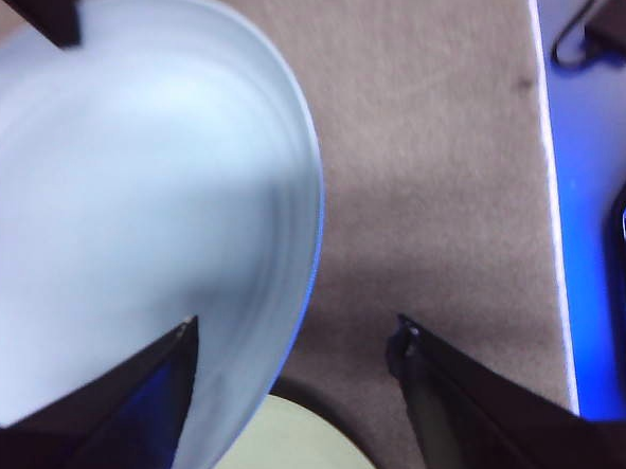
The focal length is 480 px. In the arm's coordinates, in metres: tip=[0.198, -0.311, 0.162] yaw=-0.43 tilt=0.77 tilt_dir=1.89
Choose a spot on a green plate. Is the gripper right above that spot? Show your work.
Green plate: at (300, 451)
Where the gripper would land: (466, 335)
Offset right in the image ~ -0.102 m
Offset up in the image ~ -0.070 m
Image right, in the arm's axes = (cos(yaw), sin(yaw)) = (cos(-0.43), sin(-0.43)) = (0.909, -0.417)
Image up, in the arm's axes = (-sin(yaw), cos(yaw)) = (0.417, 0.909)
Move = offset right * image right + offset up * image up = -0.102 * (0.909, -0.417) + (-0.070) * (0.417, 0.909) = (-0.122, -0.021) m
Goal = tip + move = (0.198, -0.311) + (-0.122, -0.021) = (0.076, -0.332) m
Distance to move = sqrt((-0.122)**2 + (-0.021)**2) = 0.124 m
Lined up (within 0.02 m)? 0.124 >= 0.02, so no
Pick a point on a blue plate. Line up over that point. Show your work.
Blue plate: at (108, 193)
Where the gripper would land: (466, 335)
Offset right in the image ~ -0.118 m
Offset up in the image ~ 0.065 m
Image right, in the arm's axes = (cos(yaw), sin(yaw)) = (cos(-0.43), sin(-0.43)) = (0.909, -0.417)
Image up, in the arm's axes = (-sin(yaw), cos(yaw)) = (0.417, 0.909)
Move = offset right * image right + offset up * image up = -0.118 * (0.909, -0.417) + 0.065 * (0.417, 0.909) = (-0.080, 0.108) m
Goal = tip + move = (0.198, -0.311) + (-0.080, 0.108) = (0.118, -0.203) m
Distance to move = sqrt((-0.080)**2 + 0.108**2) = 0.134 m
Lined up before moving (within 0.02 m)? 0.134 >= 0.02, so no
